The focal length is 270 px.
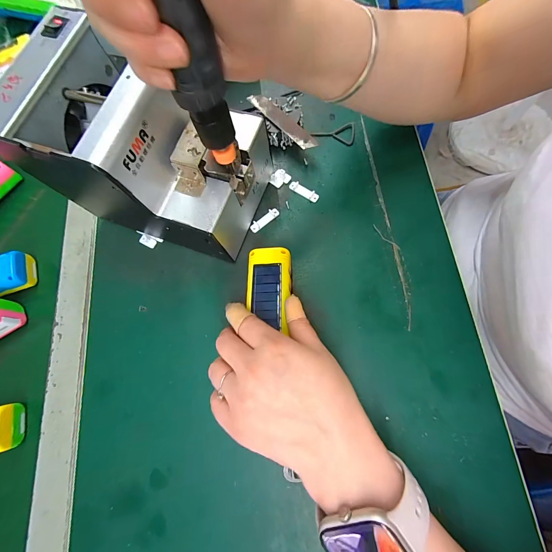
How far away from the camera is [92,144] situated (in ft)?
0.567

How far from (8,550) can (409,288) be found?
0.865 meters

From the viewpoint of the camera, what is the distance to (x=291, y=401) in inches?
6.84

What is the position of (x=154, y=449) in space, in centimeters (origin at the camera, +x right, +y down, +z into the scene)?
(-11.6, 16.6, 25.7)

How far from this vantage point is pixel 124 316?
11.59 inches

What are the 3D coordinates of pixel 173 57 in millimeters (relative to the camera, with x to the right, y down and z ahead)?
(-48, -102, 126)

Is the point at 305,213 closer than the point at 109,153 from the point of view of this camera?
No

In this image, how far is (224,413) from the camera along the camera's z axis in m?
0.195

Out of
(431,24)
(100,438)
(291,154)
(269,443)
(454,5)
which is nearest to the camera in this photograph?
(269,443)

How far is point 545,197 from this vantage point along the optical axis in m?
0.172

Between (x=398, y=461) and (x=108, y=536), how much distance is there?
0.846ft

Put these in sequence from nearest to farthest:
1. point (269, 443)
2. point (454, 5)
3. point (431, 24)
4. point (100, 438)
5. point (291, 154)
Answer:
point (269, 443)
point (431, 24)
point (100, 438)
point (291, 154)
point (454, 5)

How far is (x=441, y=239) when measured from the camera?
0.279 metres

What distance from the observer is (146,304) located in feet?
0.974

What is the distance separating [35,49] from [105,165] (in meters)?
0.123

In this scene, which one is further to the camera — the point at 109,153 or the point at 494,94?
the point at 494,94

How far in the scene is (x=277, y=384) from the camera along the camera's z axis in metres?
0.178

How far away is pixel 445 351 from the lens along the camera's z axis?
253 mm

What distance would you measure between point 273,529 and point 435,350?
21.4 centimetres

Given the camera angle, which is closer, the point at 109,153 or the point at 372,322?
the point at 109,153

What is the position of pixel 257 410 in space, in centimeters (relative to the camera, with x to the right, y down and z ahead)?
(-1.2, 8.8, 17.7)

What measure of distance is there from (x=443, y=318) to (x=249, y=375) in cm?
19.7

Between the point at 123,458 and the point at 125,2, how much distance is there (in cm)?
33.0
